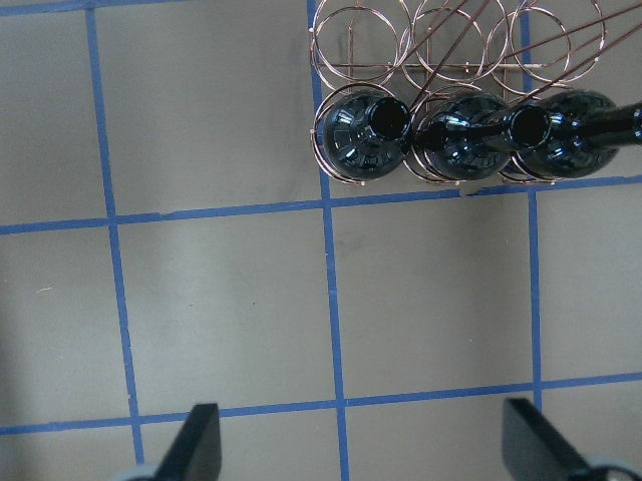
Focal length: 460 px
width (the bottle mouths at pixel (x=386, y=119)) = 2.6 centimeters
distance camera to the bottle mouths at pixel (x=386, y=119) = 32.8 centimeters
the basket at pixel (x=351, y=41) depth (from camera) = 51.1 centimeters
